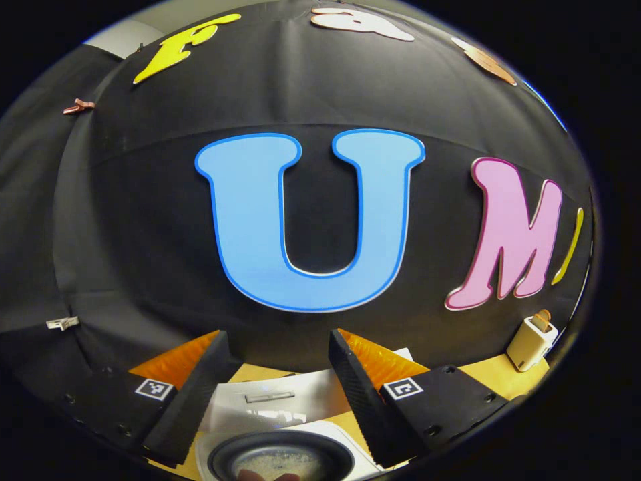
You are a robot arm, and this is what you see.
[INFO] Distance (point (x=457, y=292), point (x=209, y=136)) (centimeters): 51.3
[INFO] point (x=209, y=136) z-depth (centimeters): 26.8
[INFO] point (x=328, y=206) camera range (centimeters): 29.6
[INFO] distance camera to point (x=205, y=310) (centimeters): 36.5
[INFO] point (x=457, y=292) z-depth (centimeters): 32.2
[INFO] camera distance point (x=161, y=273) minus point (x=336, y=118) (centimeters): 8.4
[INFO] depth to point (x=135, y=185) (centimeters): 28.8
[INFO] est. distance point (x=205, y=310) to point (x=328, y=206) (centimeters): 33.0
